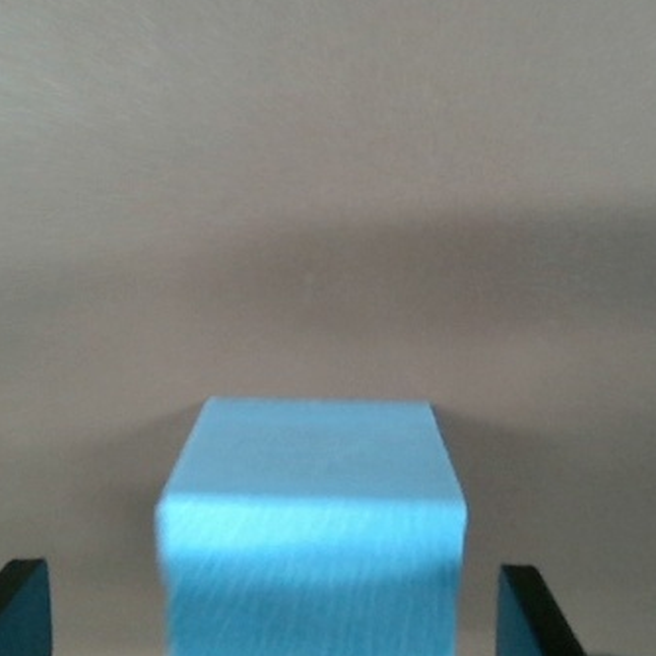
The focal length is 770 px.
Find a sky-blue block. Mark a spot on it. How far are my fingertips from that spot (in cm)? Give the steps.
Where the fingertips would meet: pixel (281, 582), depth ~ 16.4 cm
Sky-blue block: pixel (312, 517), depth ~ 14.6 cm
Ahead = object depth - fingertip depth = 14.6 - 16.4 = -1.8 cm
Right of the fingertips ~ 0.7 cm
Down from the fingertips ~ -1.9 cm
Distance = sqrt(ahead**2 + right**2 + down**2) = sqrt((-1.8)**2 + 0.7**2 + (-1.9)**2) = 2.7 cm
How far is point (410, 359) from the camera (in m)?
0.201
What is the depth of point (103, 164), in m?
0.191
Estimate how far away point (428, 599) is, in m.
0.149
